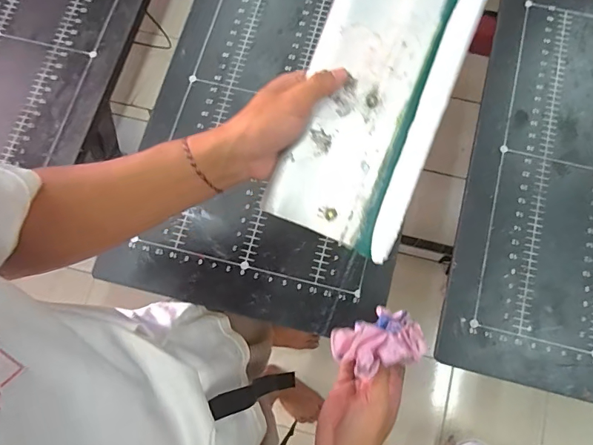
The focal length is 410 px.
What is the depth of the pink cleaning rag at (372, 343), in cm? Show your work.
Edge pixels: (333, 359), (419, 325)
Actual size ≈ 9.8 cm
Apparent size = sqrt((419 - 333)^2 + (359 - 325)^2) = 92 px
Depth = focal length * actual size / apparent size = 410 * 9.8 / 92 = 43.7 cm
